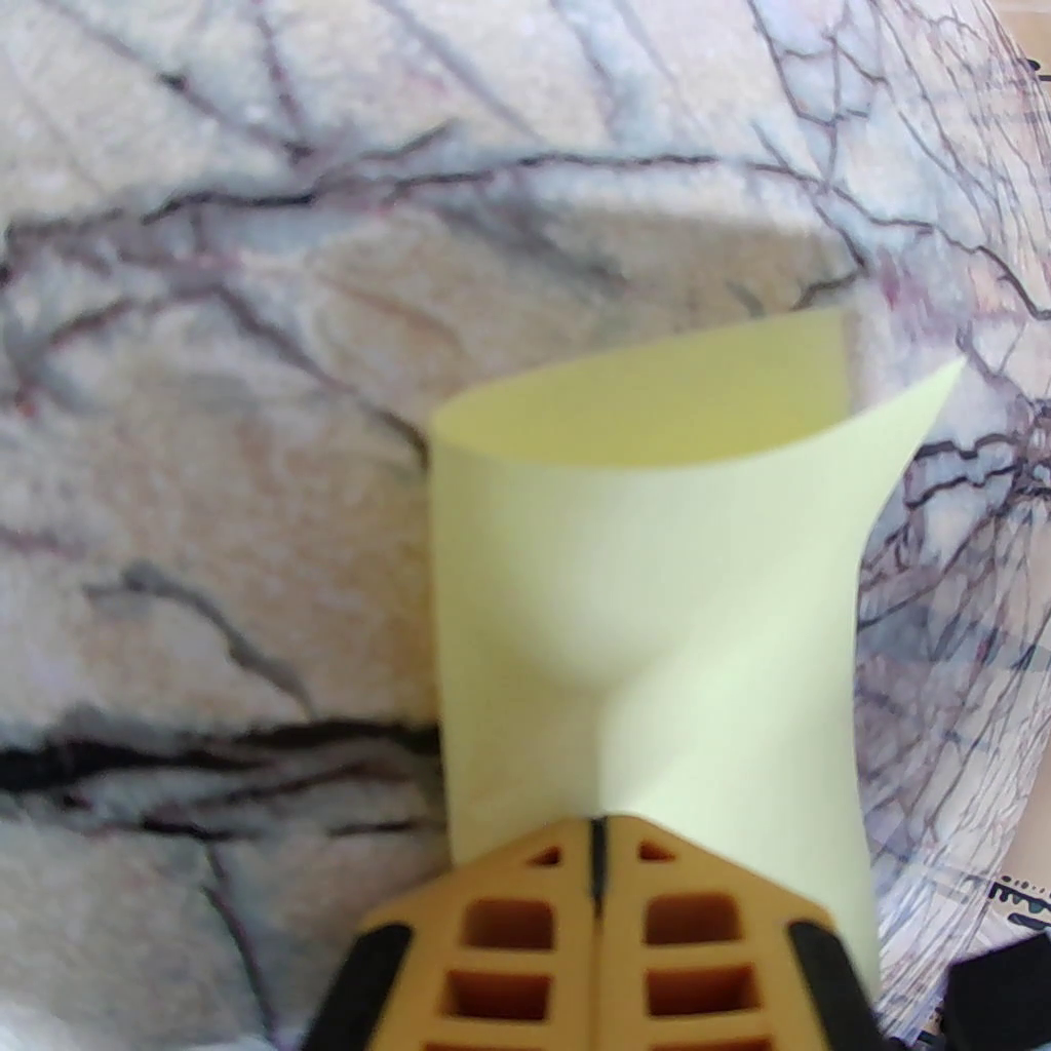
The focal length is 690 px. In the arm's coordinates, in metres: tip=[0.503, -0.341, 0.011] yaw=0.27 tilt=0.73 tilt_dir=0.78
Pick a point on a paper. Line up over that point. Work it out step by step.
Paper: at (654, 519)
Where the gripper would land: (559, 821)
Offset right in the image ≈ 0.009 m
Offset up in the image ≈ 0.044 m
Image right, in the arm's axes = (cos(yaw), sin(yaw)) = (cos(0.27), sin(0.27)) = (0.964, 0.267)
Image up, in the arm's axes = (-sin(yaw), cos(yaw)) = (-0.267, 0.964)
Move = offset right × image right + offset up × image up = 0.009 × (0.964, 0.267) + 0.044 × (-0.267, 0.964) = (-0.003, 0.045) m
Goal = tip + move = (0.503, -0.341) + (-0.003, 0.045) = (0.500, -0.296) m
Length of the move = √((-0.003)² + 0.045²) = 0.045 m
Lined up before moving (within 0.02 m)? 0.045 ≥ 0.02, so no
